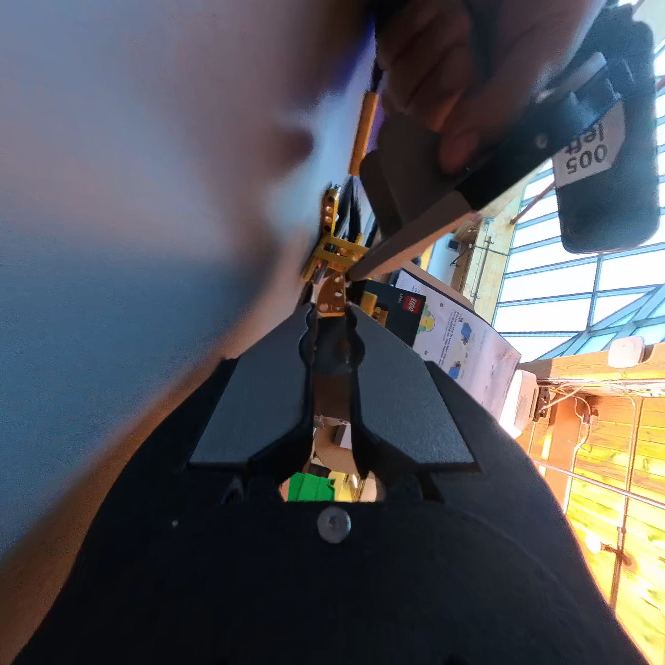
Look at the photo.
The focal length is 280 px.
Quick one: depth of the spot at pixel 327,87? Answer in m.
~0.125 meters

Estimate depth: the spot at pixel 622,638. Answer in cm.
~4.1 centimeters

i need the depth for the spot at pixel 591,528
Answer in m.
~2.556 meters

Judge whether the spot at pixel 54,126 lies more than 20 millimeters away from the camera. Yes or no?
Yes

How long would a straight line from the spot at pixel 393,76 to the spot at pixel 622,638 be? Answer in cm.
~21.1 centimeters

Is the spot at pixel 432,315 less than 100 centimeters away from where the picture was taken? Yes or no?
Yes

